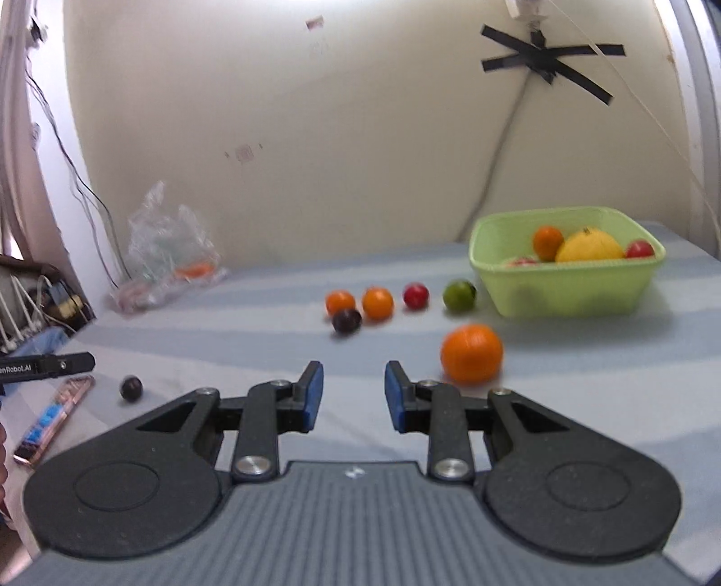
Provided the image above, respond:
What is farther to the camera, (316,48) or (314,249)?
(314,249)

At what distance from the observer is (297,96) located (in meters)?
0.477

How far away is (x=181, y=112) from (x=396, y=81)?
436mm

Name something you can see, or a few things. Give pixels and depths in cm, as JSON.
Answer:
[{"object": "orange", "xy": [472, 353], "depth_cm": 19.9}]

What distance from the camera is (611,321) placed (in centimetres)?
21.1

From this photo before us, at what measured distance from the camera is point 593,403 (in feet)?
0.512

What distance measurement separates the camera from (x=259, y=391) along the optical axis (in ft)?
0.301

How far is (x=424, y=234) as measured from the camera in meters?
0.523

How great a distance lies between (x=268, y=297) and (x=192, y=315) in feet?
0.431

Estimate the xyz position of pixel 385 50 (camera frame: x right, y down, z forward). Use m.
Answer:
(0.051, -0.352, 0.403)

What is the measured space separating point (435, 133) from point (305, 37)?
264 millimetres

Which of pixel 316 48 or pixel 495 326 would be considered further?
pixel 316 48

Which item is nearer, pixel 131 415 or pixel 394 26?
pixel 131 415

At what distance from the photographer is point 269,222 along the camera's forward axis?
1.983ft

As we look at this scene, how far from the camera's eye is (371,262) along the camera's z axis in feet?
1.652

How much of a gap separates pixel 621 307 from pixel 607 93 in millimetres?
352

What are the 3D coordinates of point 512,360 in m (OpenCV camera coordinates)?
(0.116, 0.051, 0.218)

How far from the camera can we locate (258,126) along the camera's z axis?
52.3cm
